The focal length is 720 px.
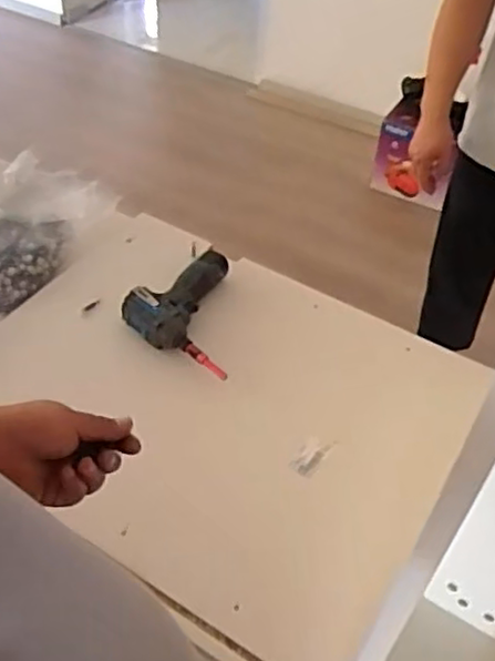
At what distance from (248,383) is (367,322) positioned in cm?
23.9

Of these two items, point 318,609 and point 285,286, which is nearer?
point 318,609

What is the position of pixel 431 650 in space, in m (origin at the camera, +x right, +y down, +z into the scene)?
(0.204, 0.355, 0.806)

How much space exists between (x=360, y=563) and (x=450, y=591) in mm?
104

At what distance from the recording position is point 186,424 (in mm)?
1025

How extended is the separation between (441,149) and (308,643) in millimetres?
1059

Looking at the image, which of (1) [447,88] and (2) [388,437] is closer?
(2) [388,437]

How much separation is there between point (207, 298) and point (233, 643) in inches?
22.76

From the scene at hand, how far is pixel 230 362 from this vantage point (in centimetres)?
111.2

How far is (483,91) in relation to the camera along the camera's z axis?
1475mm

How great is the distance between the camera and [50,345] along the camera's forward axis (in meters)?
1.15

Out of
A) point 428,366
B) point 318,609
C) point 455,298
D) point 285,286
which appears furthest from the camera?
point 455,298

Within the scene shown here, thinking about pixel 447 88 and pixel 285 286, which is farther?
pixel 447 88

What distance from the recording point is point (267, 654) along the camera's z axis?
2.605ft

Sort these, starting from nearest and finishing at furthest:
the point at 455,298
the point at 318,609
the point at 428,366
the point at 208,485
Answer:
the point at 318,609 → the point at 208,485 → the point at 428,366 → the point at 455,298

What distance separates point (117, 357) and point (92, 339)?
0.06 m

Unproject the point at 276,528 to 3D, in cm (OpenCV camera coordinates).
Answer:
(3.5, 24.6, 89.7)

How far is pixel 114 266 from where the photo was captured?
1257 millimetres

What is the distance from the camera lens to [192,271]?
3.952 ft

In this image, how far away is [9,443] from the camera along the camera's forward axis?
60.9 centimetres

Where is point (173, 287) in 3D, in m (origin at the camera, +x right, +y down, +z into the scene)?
(-0.121, -0.069, 1.171)

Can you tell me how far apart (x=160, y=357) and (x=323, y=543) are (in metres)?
0.41

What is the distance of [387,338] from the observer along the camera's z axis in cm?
115.6
